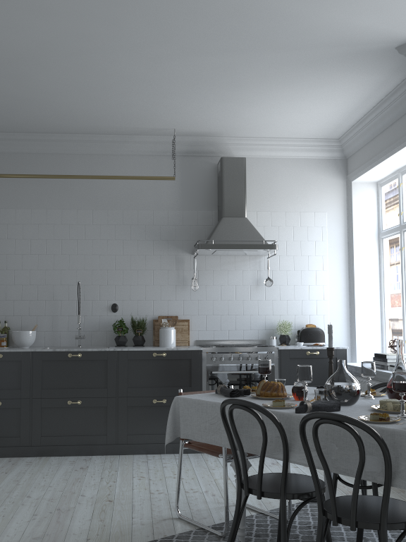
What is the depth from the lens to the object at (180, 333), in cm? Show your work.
Edges: (152, 331), (190, 331)
Actual size across the line of sight ≈ 40.7 cm
Size in pixels = 190 - 152 = 38 px
Focal length ≈ 630 px
Distance = focal length * actual size / size in pixels = 630 * 40.7 / 38 = 674.8 cm
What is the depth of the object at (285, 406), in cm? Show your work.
Edges: (261, 405), (297, 404)
Actual size across the line of sight ≈ 19.2 cm
Size in pixels = sqrt((297 - 261)^2 + (405 - 404)^2) = 36 px
Distance = focal length * actual size / size in pixels = 630 * 19.2 / 36 = 336.0 cm
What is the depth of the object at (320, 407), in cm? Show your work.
Edges: (296, 407), (340, 405)
Actual size across the line of sight ≈ 22.3 cm
Size in pixels = sqrt((340 - 296)^2 + (407 - 405)^2) = 44 px
Distance = focal length * actual size / size in pixels = 630 * 22.3 / 44 = 319.3 cm
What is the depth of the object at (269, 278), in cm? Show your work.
Edges: (269, 255), (268, 287)
Actual size across the line of sight ≈ 35.2 cm
Size in pixels = sqrt((269 - 268)^2 + (287 - 255)^2) = 32 px
Distance = focal length * actual size / size in pixels = 630 * 35.2 / 32 = 693.0 cm
